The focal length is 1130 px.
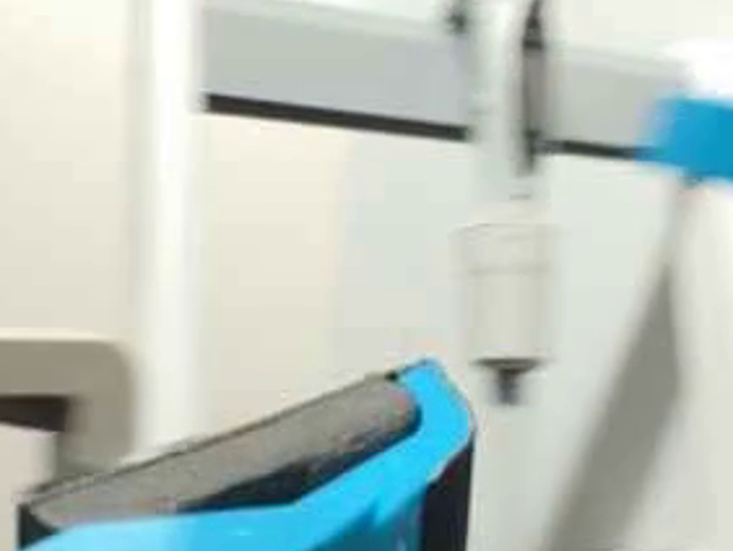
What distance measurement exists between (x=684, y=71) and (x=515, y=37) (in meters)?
0.12

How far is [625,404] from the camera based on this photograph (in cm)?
61.5

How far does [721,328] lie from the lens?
0.54 metres

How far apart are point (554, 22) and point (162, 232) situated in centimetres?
33.3

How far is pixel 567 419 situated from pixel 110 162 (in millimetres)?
502

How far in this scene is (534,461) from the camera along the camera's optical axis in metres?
0.66

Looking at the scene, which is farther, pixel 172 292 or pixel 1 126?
pixel 1 126

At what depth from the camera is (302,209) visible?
1081 mm

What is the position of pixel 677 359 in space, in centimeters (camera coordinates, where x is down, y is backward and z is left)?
(4.3, -59.4, -15.8)

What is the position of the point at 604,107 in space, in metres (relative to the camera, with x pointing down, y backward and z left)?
(-0.079, -0.536, -0.111)

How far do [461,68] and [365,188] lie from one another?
27.4cm

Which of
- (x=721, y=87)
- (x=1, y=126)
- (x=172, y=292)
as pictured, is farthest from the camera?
(x=1, y=126)

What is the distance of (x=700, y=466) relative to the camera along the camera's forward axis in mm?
537

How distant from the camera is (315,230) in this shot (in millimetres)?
1080

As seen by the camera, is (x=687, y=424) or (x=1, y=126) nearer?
(x=687, y=424)

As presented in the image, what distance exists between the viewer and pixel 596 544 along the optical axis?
0.62 metres

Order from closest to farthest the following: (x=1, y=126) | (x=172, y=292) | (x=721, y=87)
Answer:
(x=172, y=292) → (x=721, y=87) → (x=1, y=126)

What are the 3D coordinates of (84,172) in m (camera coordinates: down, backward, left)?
(-0.089, -0.962, 0.243)

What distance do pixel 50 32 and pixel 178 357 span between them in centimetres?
63.0

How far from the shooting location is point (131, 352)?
1.324 ft

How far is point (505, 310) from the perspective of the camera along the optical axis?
18.21 inches

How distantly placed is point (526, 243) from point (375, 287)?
1.002ft
